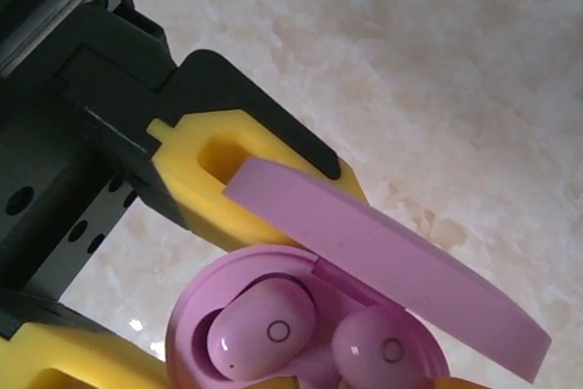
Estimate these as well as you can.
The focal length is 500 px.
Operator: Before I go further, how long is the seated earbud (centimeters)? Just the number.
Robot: 2.1
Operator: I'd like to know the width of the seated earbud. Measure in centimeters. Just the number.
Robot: 1.5
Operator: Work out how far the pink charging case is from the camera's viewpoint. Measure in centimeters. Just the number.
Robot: 9.4
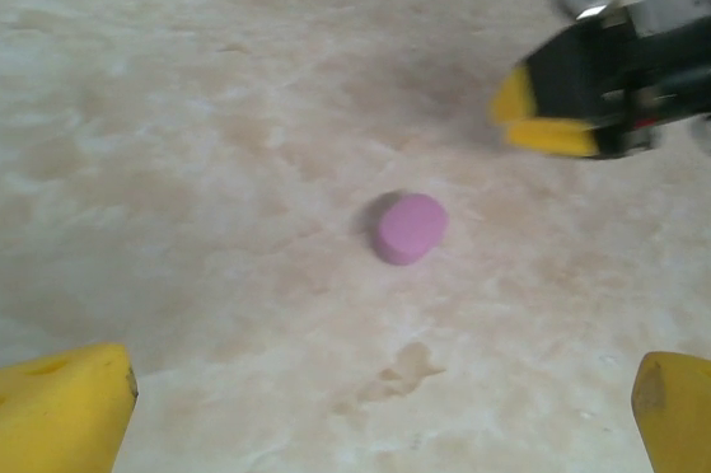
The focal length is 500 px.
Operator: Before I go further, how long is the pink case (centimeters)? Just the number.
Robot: 6.0
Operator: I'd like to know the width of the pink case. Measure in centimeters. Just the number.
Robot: 4.1
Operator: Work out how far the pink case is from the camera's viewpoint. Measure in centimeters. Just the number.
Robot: 35.9
